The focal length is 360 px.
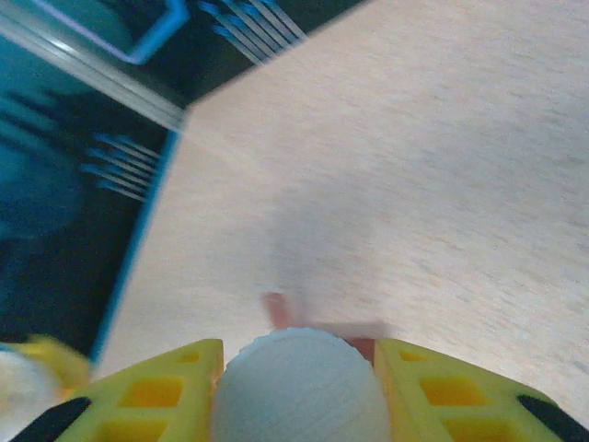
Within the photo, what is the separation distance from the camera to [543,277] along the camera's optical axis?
8.87 inches

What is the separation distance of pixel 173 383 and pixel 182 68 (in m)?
0.745

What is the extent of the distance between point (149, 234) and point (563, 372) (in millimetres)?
686

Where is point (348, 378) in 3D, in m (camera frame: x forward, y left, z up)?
(0.075, -0.011, -0.032)

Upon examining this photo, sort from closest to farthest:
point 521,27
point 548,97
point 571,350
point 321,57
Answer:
1. point 571,350
2. point 548,97
3. point 521,27
4. point 321,57

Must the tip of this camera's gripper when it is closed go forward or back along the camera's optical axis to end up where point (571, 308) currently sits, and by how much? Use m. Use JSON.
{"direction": "forward", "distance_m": 0.117}

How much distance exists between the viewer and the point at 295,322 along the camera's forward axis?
0.358 metres

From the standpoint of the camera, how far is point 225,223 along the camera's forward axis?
52.7 cm

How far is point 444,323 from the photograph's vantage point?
25.7 centimetres

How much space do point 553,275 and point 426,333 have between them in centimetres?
9.1

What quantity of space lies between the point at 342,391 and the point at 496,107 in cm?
29.6

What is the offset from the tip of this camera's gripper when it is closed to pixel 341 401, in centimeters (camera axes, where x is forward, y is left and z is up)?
(-2.2, -0.8, -0.1)

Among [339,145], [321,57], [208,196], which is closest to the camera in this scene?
[339,145]

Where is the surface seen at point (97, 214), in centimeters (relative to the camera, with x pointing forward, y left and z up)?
(75.0, 41.6, 2.2)

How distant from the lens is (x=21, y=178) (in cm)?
66.3

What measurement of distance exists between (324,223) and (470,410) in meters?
0.325

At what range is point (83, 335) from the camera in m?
0.719

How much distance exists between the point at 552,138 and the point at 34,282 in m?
0.807

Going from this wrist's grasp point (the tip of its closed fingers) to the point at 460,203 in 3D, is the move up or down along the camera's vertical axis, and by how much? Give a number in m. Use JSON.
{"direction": "up", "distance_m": 0.052}

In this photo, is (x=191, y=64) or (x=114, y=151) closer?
(x=191, y=64)

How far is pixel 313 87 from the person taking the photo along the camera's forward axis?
0.493m

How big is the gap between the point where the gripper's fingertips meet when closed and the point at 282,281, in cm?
30.2

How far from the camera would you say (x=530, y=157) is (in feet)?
0.844

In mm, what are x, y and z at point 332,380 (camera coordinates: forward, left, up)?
(75, -8, -32)

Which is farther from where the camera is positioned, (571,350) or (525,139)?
(525,139)

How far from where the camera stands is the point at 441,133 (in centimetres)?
31.9

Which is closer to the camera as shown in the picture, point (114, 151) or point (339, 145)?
point (339, 145)
